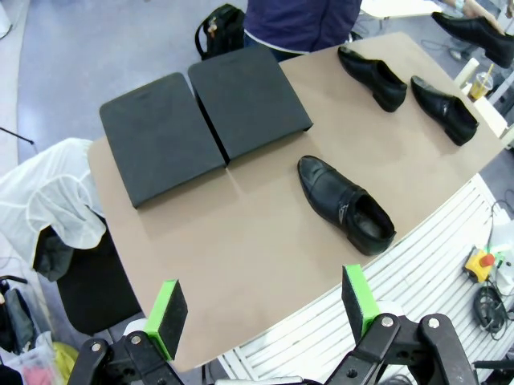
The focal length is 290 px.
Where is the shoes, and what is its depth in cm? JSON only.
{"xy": [345, 203], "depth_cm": 56.2}
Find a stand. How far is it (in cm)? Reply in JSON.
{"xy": [205, 120], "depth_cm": 63.5}
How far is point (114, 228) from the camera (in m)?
0.598
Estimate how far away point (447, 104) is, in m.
0.696
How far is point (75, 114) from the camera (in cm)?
182.4
